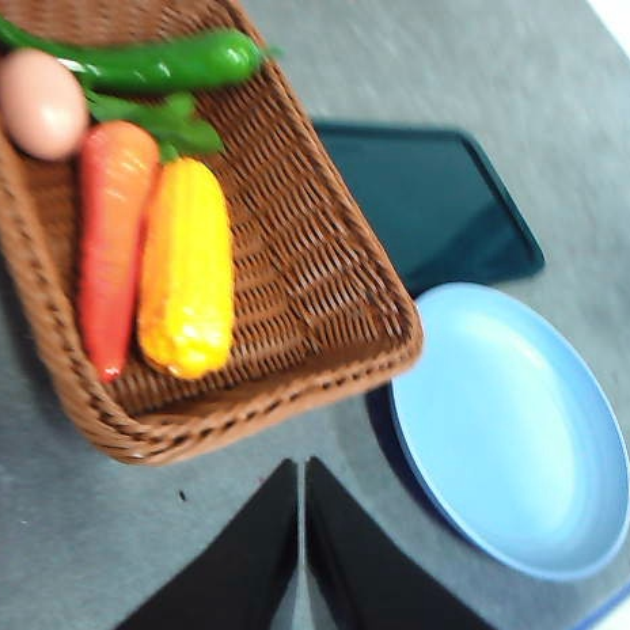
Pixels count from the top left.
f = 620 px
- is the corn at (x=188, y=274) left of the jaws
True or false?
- True.
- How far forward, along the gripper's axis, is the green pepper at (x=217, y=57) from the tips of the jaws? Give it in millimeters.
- That'd be 305 mm.
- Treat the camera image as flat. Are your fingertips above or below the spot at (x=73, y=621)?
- In the camera image, the fingertips are above the spot at (x=73, y=621).
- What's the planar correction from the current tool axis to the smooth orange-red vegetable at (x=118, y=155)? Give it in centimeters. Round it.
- To center the smooth orange-red vegetable at (x=118, y=155) on the tool axis, the gripper moves 9 cm left and 4 cm up.
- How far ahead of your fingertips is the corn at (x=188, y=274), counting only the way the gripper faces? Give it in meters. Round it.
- 0.18 m ahead.
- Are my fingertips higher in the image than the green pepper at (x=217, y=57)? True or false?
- False.
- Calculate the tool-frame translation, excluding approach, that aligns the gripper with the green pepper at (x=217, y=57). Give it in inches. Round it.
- The sideways and vertical offset from the gripper's axis to the green pepper at (x=217, y=57) is 2 in left and 4 in up.
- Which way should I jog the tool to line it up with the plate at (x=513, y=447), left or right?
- I'm going with right.
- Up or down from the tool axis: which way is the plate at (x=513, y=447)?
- In gripper coordinates, pointing straight at the plate at (x=513, y=447) requires the gripper to move down.
